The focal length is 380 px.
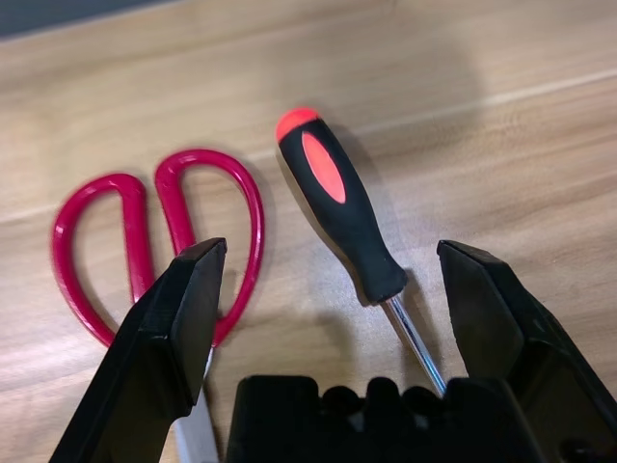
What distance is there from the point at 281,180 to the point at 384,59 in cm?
7.8

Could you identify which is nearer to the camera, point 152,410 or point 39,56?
point 152,410

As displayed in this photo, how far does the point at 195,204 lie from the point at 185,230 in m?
0.014

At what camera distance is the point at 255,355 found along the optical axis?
6.19 inches

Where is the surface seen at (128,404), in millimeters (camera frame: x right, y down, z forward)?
(-33, 31, 69)

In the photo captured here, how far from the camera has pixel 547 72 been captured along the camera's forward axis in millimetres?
173

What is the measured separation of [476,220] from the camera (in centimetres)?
16.1

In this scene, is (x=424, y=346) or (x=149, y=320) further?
(x=424, y=346)

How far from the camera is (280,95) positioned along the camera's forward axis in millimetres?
183

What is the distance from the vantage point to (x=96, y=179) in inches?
6.86

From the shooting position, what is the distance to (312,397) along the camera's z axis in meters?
0.062

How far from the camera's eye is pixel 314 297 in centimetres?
16.0

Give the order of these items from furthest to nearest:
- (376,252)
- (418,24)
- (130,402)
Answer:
(418,24) > (376,252) > (130,402)

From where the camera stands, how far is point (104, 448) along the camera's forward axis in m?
0.061

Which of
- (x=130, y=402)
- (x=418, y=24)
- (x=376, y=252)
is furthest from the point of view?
(x=418, y=24)

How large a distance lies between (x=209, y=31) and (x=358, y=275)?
0.144 meters

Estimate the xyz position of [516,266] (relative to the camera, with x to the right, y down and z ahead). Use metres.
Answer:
(0.085, 0.014, 0.156)

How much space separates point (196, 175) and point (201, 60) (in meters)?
0.061

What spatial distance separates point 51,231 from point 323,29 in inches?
6.31

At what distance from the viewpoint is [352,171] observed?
0.154 metres

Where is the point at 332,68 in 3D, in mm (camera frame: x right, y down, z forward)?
(11, -79, 184)

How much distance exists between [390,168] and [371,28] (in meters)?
0.074
